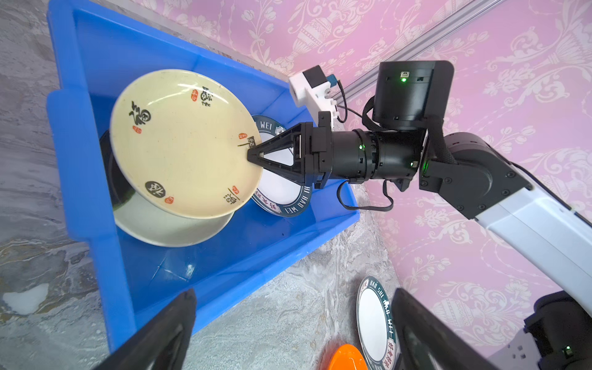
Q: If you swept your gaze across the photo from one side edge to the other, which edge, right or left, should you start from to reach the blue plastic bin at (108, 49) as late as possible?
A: right
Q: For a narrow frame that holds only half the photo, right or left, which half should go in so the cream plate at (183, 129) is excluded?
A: right
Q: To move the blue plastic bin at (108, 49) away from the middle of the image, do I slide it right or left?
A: left
